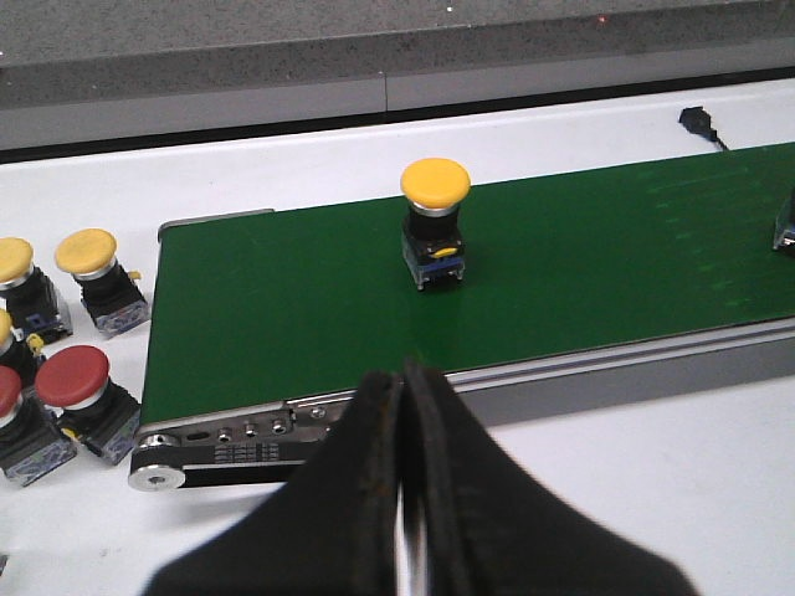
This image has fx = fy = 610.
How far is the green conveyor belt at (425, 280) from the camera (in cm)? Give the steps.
Real span ≈ 40.3 cm
Edge pixels: (151, 326), (771, 223)
Span in pixels = sqrt((771 - 151)^2 + (326 - 223)^2) = 628 px
Distance from the camera = focal length * real span / span in pixels = 610 * 40.3 / 628 = 39.1 cm
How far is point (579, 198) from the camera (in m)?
0.43
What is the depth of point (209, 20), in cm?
55.6
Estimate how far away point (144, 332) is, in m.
0.45
